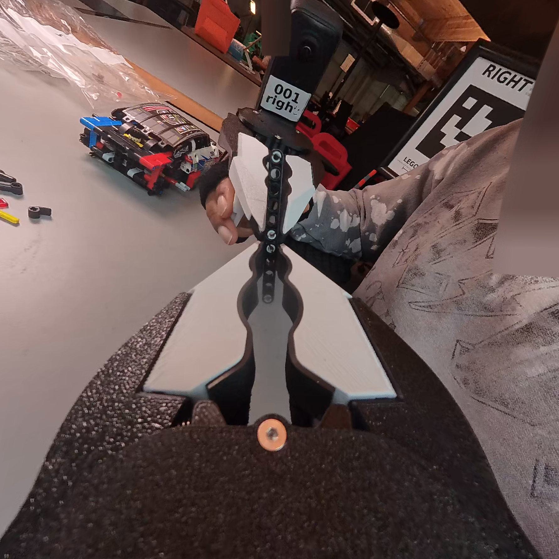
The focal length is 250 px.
Prompt: Tell me how far into the scene the spot at pixel (x=506, y=80) sits, measured from the camera.
Response: 20.3 inches

Prompt: Distance of the spot at pixel (x=491, y=51) from the lens?
Response: 20.5 inches

Prompt: The spot at pixel (x=382, y=241) is it farther from camera than the spot at pixel (x=120, y=524)? Reply YES or NO.
Response: YES

Prompt: For this image, determine the depth of the spot at pixel (x=179, y=494).
Response: 1.7 inches

Prompt: I'd like the distance from the camera to the spot at pixel (x=67, y=57).
Response: 14.3 inches

Prompt: How far does the spot at pixel (x=508, y=6) lie from the point of view of this shot?
Response: 112.4 inches

